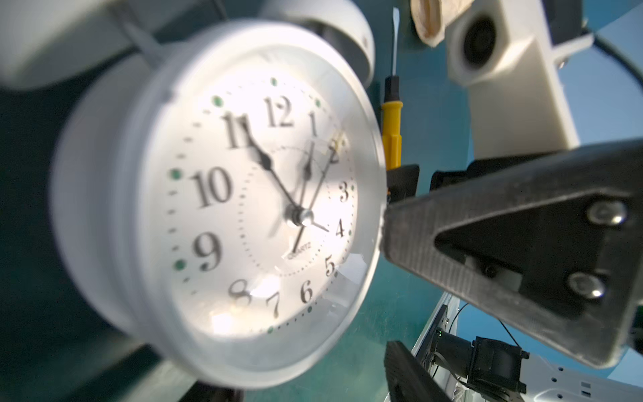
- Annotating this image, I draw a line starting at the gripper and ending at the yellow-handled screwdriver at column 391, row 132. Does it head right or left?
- Right.
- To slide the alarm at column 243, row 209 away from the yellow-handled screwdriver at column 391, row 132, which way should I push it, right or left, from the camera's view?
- Left.
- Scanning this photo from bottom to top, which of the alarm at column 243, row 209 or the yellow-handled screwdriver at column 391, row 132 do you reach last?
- The yellow-handled screwdriver.
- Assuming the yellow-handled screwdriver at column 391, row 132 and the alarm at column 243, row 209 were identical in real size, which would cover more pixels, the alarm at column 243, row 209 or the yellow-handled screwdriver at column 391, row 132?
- The alarm.
